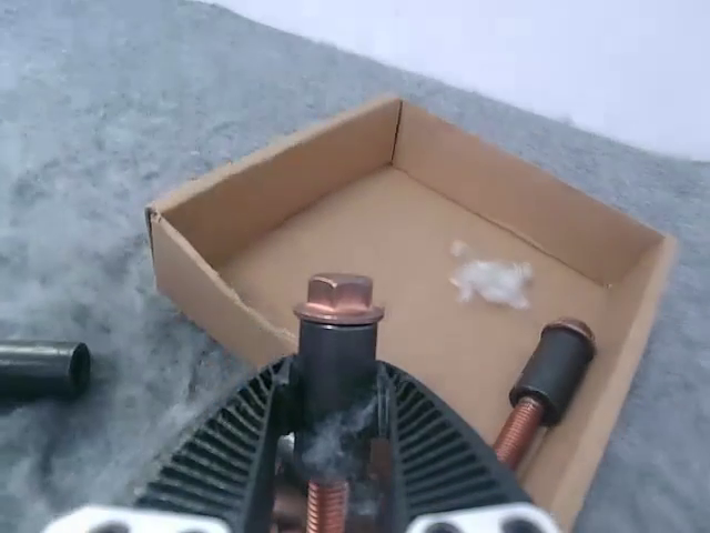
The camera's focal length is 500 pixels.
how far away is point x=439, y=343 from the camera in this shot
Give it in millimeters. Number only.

200

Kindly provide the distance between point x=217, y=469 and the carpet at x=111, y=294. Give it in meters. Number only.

0.133

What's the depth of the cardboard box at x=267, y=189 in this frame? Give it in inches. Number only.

8.2

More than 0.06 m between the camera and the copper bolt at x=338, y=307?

yep

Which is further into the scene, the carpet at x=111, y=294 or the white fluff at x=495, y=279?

white fluff

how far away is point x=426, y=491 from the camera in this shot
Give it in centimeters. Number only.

8.0

